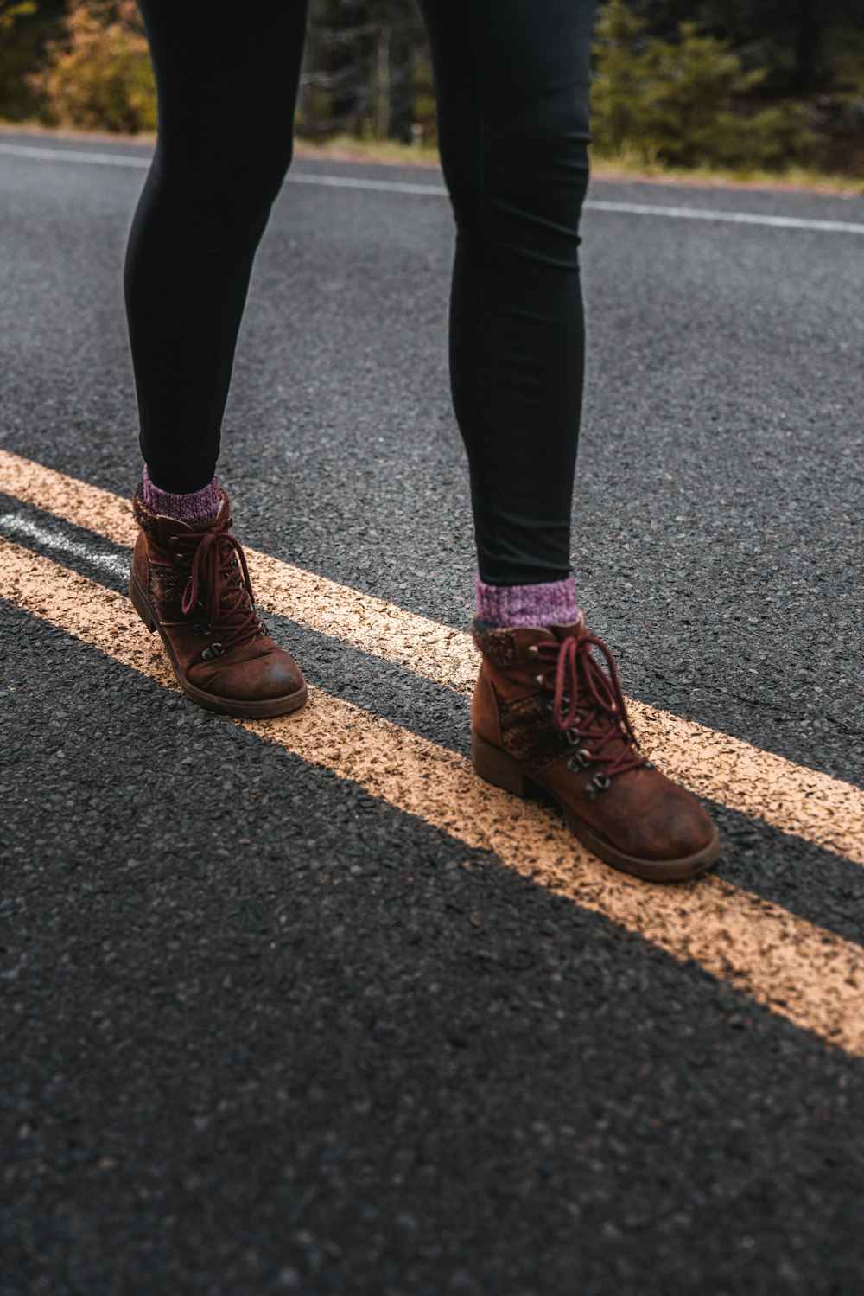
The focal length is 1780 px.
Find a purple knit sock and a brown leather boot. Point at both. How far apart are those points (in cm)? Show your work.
Purple knit sock: at (527, 603), depth ≈ 144.5 cm
Brown leather boot: at (581, 750), depth ≈ 144.0 cm
Gap in the image plane ≈ 12.6 cm
Depth gap = 144.5 - 144.0 = 0.5 cm
Straight-line distance = sqrt(gap in the image plane^2 + depth gap^2) = sqrt(12.6^2 + 0.5^2) = 12.6 cm
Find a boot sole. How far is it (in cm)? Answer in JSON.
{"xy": [581, 830], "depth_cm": 143.7}
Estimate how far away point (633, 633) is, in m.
1.764
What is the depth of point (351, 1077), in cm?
122.5
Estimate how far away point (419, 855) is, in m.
1.420
